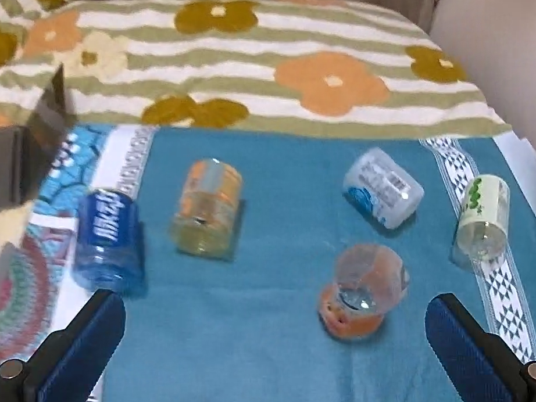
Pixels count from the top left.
What distance is the teal cloth from the camera at in centimetres? A rough figure will do. -> 30 centimeters.
What's the z-distance of the flowered striped blanket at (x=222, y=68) from the camera in centimetres? A rough figure will do. -> 88 centimeters.
Okay, the green cup at (x=483, y=214) versus the blue cup at (x=106, y=237): which one's closer to the camera? -> The blue cup.
Between the orange cup at (x=361, y=295) and the white-blue cup at (x=382, y=187), what's the distance in centimetres? A rough figure will do. -> 14 centimeters.
With the gripper opened to 10 centimeters, will the yellow-orange cup at (x=207, y=208) fit between the fingers? Answer yes or no. -> Yes.
How long would the yellow-orange cup at (x=207, y=208) be if I held it up to a ruler in centimetres? A rough figure will do. -> 10 centimeters.
